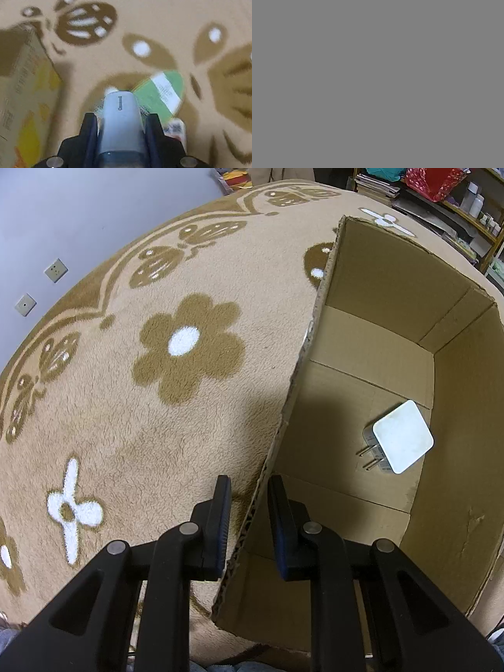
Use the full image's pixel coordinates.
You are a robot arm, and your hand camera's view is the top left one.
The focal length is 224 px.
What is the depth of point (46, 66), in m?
0.26
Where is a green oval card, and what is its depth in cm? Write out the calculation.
Pixel: (163, 90)
Endpoints: (146, 79), (179, 107)
Size in the image = sqrt((179 - 146)^2 + (107 - 79)^2) = 43 px
Physical size: about 5.3 cm
Depth = focal length * physical size / size in the image = 224 * 5.3 / 43 = 27.6 cm
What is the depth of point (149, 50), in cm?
32.7
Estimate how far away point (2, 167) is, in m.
0.16
